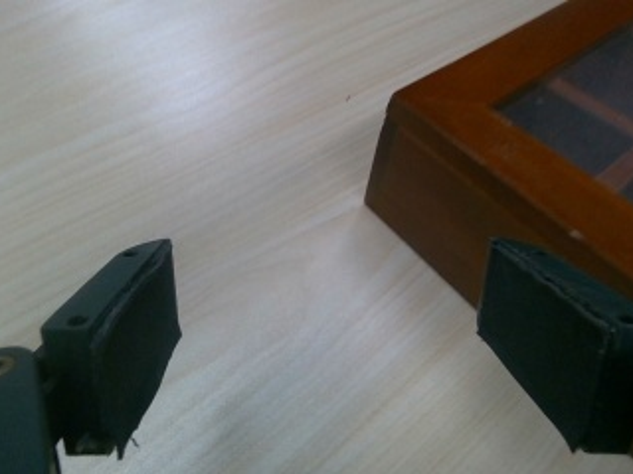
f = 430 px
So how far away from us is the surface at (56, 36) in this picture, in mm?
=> 257 millimetres
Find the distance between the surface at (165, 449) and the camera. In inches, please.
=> 5.5 inches
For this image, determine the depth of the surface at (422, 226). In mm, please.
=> 176 millimetres
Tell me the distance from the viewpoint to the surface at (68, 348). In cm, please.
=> 6.1 centimetres
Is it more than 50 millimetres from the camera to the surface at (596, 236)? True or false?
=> True
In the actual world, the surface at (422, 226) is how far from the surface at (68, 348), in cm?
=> 14.1 centimetres
